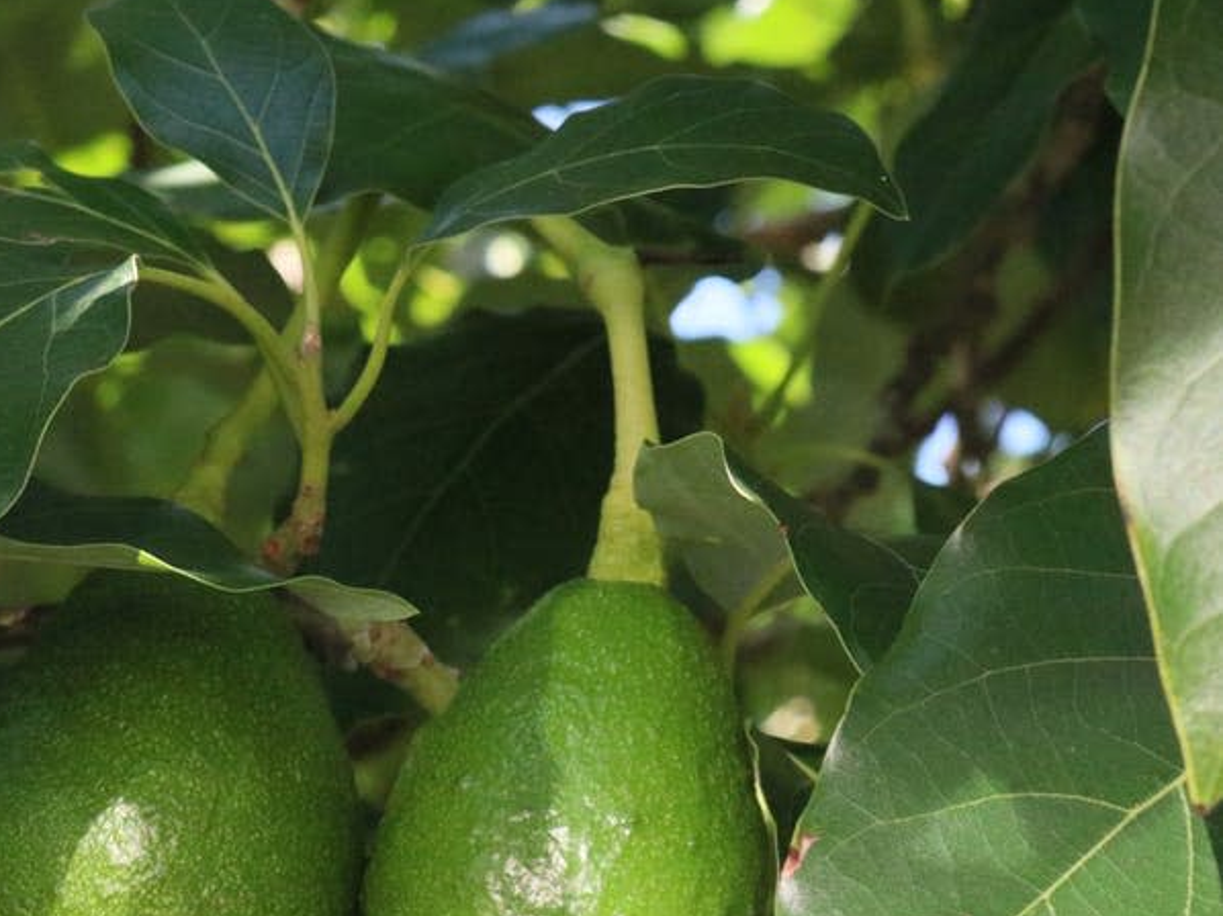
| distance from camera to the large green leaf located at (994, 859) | 546mm |
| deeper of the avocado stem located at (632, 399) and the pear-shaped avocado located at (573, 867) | the avocado stem |
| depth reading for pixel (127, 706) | 612mm |
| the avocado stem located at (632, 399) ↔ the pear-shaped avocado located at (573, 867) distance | 126mm |
